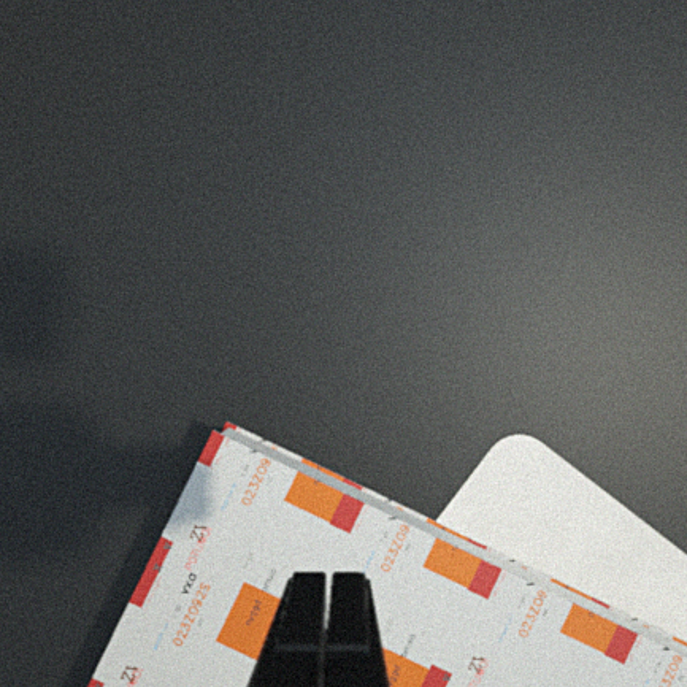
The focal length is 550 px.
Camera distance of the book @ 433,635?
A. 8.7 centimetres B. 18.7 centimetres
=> B.
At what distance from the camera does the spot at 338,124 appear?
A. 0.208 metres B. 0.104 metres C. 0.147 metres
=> A.
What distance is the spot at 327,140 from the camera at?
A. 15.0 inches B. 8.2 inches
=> B.
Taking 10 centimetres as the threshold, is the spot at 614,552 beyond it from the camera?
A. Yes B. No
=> A.
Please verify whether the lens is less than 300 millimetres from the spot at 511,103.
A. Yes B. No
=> A.
